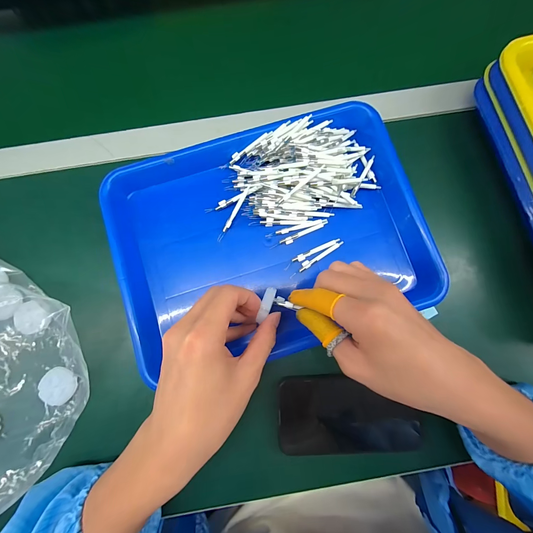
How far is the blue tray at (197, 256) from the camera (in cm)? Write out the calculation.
Edges: (118, 282), (415, 196)
Physical size ≈ 34.0 cm
Apparent size = √((415 − 118)² + (282 − 196)²) = 309 px
Focal length ≈ 250 px
Depth = focal length × physical size / apparent size = 250 × 34.0 / 309 = 27.5 cm
